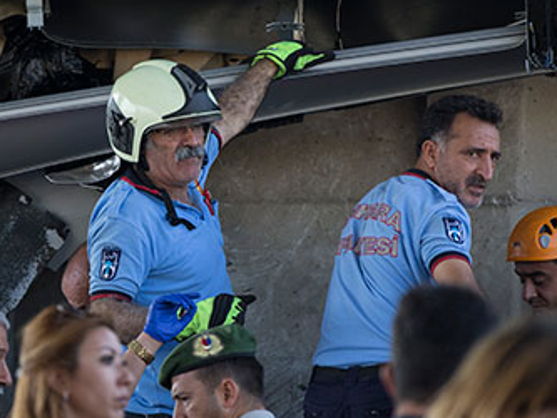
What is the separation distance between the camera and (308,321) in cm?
1415

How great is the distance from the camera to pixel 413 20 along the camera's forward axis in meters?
13.5

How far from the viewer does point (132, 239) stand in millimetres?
11291

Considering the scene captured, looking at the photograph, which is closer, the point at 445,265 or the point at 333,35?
the point at 445,265

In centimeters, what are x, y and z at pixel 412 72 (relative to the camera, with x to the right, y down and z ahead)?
(58, -59, 1302)

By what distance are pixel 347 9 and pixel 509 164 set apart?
1057 millimetres

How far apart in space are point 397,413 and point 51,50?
7978mm

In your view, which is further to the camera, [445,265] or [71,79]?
[71,79]

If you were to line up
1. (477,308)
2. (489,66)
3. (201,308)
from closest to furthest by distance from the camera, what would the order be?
(477,308), (201,308), (489,66)

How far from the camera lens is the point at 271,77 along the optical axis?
501 inches

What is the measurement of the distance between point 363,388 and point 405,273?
0.45m

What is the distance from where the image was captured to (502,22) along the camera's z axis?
1325 cm

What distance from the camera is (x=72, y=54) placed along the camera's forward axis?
547 inches

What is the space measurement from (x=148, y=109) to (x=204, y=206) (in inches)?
26.4

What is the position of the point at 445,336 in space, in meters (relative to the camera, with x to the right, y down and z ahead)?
(0.33, 0.26, 6.07)

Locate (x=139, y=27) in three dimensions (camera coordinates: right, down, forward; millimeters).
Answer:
(-625, -817, 13579)

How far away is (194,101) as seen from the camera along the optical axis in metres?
11.7

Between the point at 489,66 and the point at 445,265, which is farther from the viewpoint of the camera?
the point at 489,66

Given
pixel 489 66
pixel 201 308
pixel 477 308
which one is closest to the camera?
pixel 477 308

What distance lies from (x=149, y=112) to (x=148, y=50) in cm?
220

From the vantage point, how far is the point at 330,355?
11448 mm

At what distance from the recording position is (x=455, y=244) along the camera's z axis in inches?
431

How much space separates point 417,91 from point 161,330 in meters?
2.63
